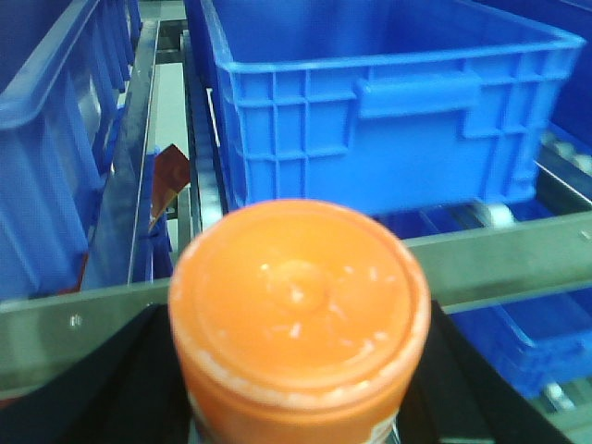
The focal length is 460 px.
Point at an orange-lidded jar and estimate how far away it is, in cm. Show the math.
Location: (301, 306)
Edge pixels: (170, 321), (430, 321)
Size in the image = 430 − 170 = 260 px
Actual size ≈ 4.7 cm
Depth = focal length × actual size / size in the image = 460 × 4.7 / 260 = 8.3 cm
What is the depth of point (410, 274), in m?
0.088
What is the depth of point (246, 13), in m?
0.695
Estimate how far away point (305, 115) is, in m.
0.374
